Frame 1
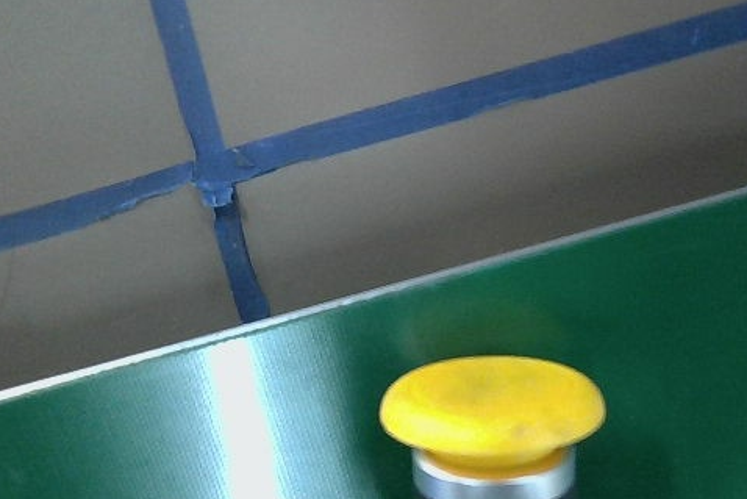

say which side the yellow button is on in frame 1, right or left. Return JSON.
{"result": "right"}
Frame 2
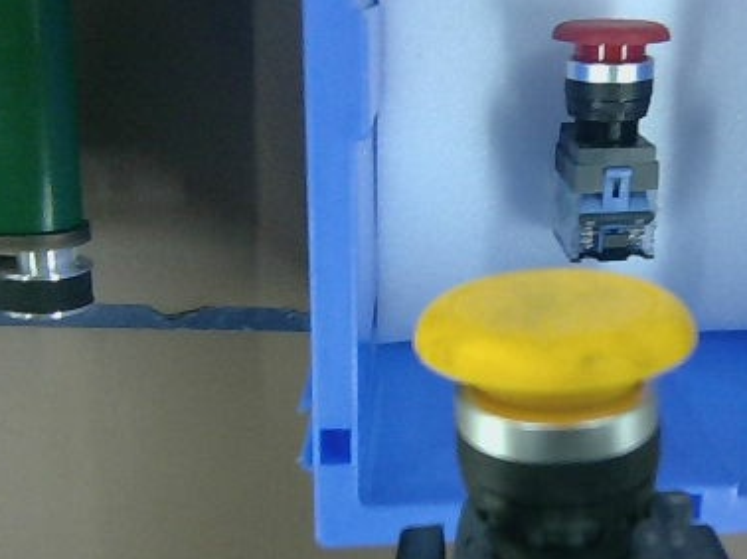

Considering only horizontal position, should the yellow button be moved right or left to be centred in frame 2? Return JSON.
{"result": "left"}
